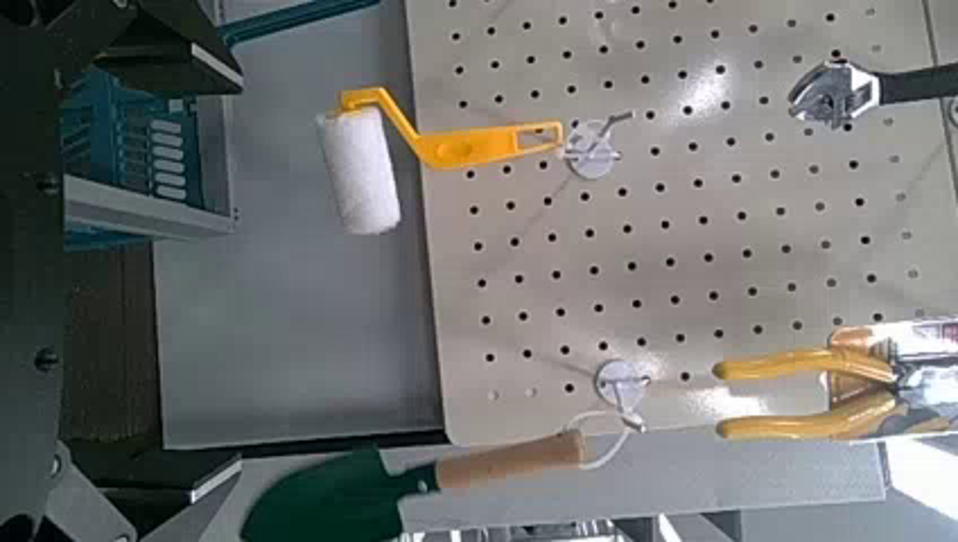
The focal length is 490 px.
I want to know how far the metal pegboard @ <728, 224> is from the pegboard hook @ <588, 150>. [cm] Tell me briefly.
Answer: About 12.0cm.
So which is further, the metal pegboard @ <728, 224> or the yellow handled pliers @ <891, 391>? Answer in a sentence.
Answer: My answer is the metal pegboard.
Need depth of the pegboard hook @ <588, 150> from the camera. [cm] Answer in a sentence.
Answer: That's 37.1cm.
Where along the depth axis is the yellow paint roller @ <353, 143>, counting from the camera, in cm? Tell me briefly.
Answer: Looks like 30.3cm.
